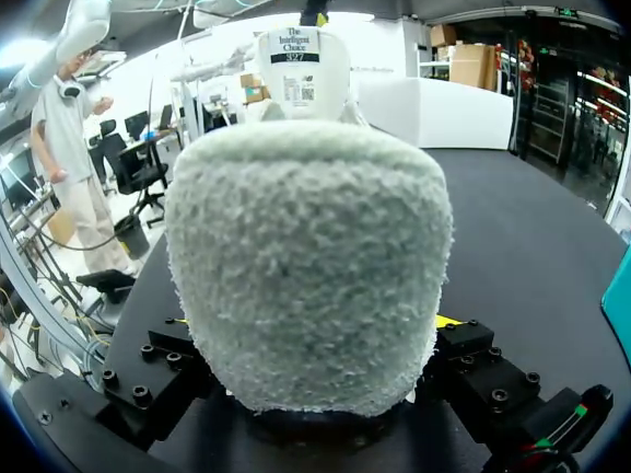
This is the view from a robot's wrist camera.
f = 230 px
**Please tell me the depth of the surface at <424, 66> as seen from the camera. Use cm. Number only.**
343.4

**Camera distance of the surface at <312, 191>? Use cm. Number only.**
4.1

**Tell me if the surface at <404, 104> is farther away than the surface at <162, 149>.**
Nope.

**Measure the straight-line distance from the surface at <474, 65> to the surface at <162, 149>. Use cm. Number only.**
409.7

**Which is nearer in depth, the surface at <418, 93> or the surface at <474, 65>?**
surface at <418, 93>

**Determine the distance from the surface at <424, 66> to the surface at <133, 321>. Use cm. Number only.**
542.2

